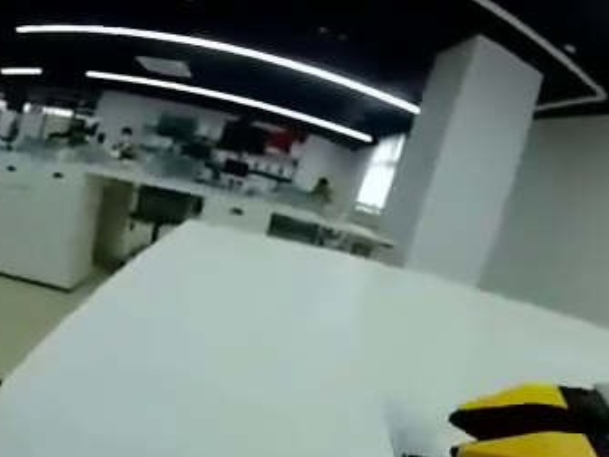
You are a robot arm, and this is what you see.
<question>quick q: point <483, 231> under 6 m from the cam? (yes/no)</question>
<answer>yes</answer>
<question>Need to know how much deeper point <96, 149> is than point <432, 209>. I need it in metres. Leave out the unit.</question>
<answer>1.50</answer>
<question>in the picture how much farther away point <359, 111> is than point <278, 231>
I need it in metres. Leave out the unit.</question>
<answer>2.41</answer>
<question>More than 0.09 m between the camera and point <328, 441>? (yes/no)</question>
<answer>yes</answer>
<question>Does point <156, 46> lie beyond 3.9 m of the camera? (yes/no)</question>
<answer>yes</answer>
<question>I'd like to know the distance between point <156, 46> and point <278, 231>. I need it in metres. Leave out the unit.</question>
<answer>3.90</answer>
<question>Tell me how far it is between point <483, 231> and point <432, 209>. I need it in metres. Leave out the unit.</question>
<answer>0.48</answer>
